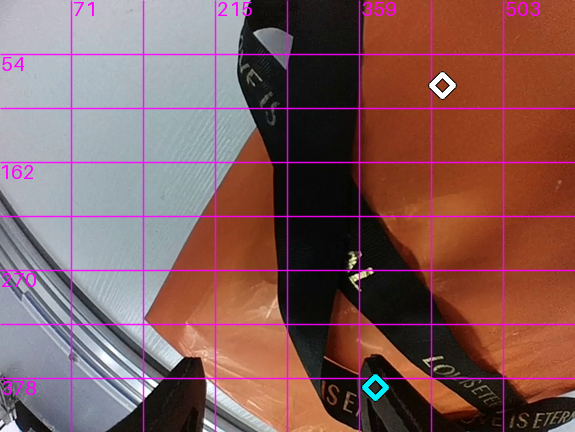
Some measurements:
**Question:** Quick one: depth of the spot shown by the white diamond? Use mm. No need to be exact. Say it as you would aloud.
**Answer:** Seventy-five millimetres

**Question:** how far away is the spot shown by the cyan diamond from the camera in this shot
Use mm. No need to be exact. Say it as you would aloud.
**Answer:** Seventy-four millimetres

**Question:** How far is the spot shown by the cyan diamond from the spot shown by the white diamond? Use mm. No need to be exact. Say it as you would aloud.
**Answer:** Eighty-seven millimetres

